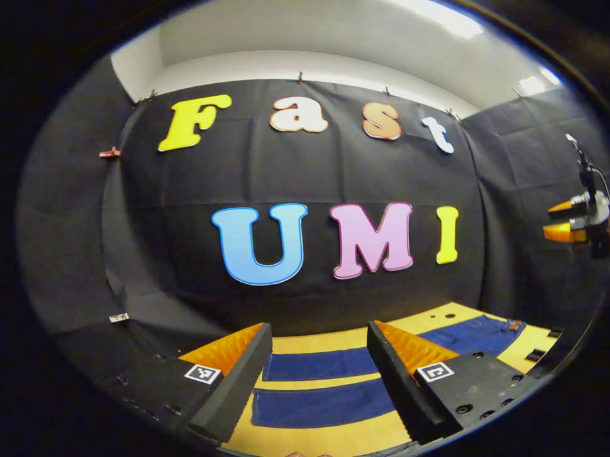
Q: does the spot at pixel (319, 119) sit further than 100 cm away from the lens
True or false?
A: False.
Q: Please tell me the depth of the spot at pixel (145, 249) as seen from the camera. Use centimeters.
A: The camera is separated from the spot at pixel (145, 249) by 64.8 cm.
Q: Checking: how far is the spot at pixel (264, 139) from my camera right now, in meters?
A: Relative to the camera, the spot at pixel (264, 139) sits at a depth of 0.718 m.
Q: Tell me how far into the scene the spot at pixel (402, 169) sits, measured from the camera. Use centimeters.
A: The z-distance from the camera to the spot at pixel (402, 169) is 77.5 cm.
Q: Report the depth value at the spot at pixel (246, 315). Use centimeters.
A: Looking through the camera, the spot at pixel (246, 315) is about 71.9 cm away.
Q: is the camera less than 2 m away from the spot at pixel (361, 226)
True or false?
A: True.
